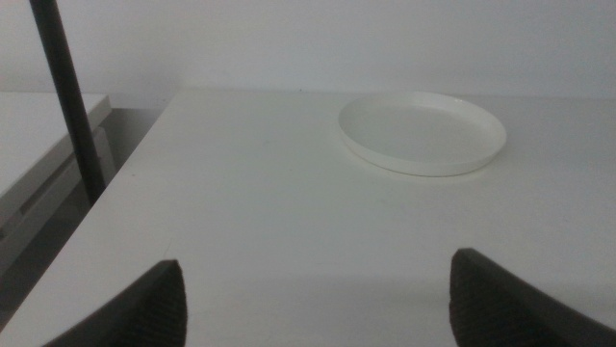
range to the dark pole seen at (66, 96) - 38.4 cm
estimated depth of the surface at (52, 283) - 31.5 cm
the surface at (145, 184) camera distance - 42.5 cm
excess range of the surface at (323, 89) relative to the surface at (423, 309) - 33.2 cm
